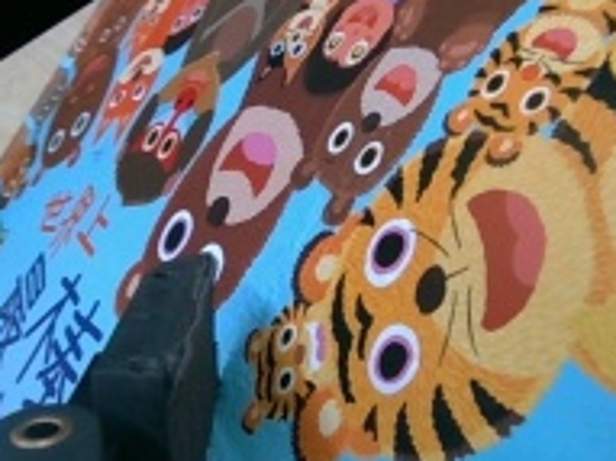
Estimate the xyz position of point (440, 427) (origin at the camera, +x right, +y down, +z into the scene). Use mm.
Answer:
(14, 21, 76)

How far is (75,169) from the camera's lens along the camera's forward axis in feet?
0.73

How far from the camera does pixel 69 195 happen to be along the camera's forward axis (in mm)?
218

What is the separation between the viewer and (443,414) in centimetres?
7.6

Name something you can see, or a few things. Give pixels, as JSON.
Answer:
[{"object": "cover", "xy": [443, 256]}]

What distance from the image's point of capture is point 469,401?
0.07 m

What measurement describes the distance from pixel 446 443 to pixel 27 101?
44.8 centimetres

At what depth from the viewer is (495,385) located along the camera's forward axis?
0.07 metres

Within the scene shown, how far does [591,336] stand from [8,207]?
0.23 meters

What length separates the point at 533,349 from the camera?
0.07 metres

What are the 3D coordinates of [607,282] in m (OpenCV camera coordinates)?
(0.029, 0.005, 0.069)

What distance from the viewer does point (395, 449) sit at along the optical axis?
79 millimetres

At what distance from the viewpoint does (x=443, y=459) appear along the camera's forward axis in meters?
0.07
